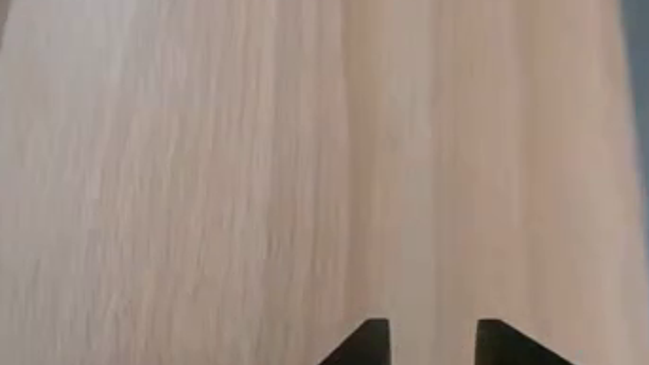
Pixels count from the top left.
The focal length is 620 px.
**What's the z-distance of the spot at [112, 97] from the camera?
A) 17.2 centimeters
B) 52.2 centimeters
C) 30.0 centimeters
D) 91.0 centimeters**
A

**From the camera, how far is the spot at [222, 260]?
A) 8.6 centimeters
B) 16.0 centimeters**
B

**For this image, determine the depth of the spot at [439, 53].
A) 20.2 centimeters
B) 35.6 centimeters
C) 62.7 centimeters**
A

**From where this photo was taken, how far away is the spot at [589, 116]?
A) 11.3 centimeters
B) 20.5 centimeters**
B

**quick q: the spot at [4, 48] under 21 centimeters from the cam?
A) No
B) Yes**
B

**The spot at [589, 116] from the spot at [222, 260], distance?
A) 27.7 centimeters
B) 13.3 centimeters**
B

